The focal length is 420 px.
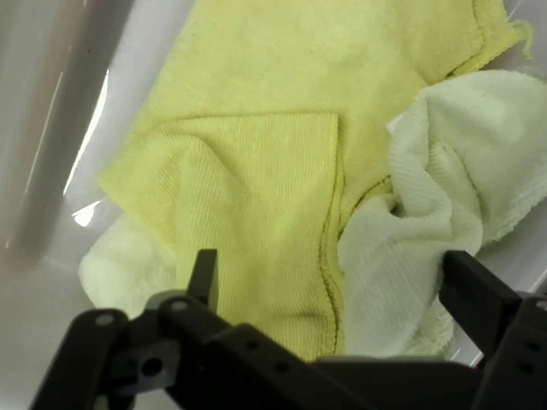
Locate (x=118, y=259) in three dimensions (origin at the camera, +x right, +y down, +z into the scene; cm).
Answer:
(-8.4, 2.9, 22.1)

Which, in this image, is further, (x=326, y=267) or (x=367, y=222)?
(x=326, y=267)

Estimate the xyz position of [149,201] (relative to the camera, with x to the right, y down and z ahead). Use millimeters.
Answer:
(-66, -2, 218)

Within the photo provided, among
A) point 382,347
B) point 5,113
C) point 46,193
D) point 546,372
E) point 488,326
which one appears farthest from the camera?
point 46,193

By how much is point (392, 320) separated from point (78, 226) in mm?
208

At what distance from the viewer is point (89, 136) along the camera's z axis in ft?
0.818

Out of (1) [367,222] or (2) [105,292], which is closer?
(1) [367,222]

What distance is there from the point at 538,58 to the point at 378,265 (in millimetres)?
130

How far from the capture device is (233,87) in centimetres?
22.5

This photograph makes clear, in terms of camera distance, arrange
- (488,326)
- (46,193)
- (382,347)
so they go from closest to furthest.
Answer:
1. (488,326)
2. (382,347)
3. (46,193)

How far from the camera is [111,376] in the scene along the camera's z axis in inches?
3.78

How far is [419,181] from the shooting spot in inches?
7.21

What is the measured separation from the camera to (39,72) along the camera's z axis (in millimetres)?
220

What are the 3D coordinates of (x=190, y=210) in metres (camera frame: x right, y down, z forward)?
(-0.042, 0.003, 0.210)

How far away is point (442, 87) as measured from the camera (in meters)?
0.197

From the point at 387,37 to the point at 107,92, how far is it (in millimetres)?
158

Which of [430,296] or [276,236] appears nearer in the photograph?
[430,296]

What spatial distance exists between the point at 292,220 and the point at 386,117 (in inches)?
2.92

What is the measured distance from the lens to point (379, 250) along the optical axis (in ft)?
0.535

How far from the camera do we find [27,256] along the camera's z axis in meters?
0.270

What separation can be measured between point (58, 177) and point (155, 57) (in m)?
0.098

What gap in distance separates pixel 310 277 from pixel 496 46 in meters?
0.143

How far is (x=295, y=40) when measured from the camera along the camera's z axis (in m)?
0.219
